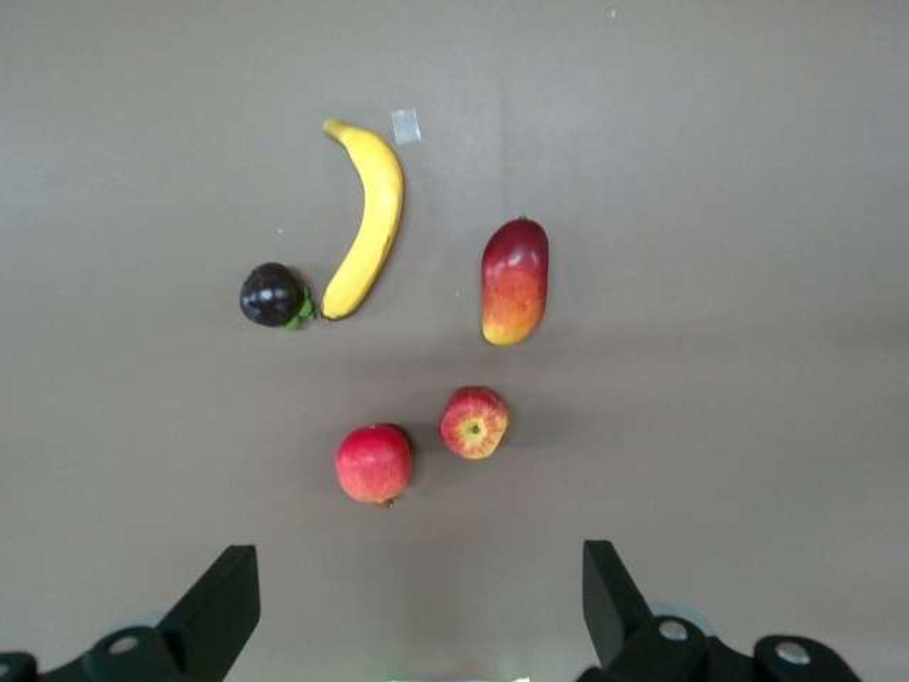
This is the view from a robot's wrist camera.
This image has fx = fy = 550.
What are the coordinates, in cm, of the banana in a camera-centered frame with axes x right, y down, z forward? -> (-7.9, -17.4, 51.1)
I need the 3D location of the apple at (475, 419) in the camera's coordinate frame (x right, y down, z forward). What is it in cm? -> (1.6, 7.0, 53.4)
